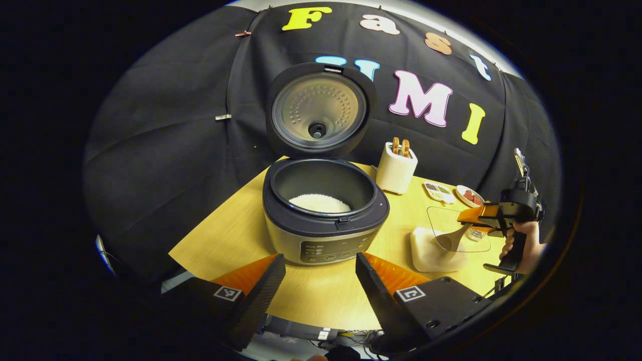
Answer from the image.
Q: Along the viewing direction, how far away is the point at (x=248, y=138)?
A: roughly 82.2 centimetres
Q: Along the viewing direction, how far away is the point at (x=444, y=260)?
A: roughly 25.0 centimetres
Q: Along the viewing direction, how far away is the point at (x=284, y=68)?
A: roughly 62.2 centimetres
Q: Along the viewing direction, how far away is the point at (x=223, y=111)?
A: roughly 68.5 centimetres
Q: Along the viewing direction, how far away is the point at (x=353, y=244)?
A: roughly 24.3 centimetres
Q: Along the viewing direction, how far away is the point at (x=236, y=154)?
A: roughly 83.8 centimetres
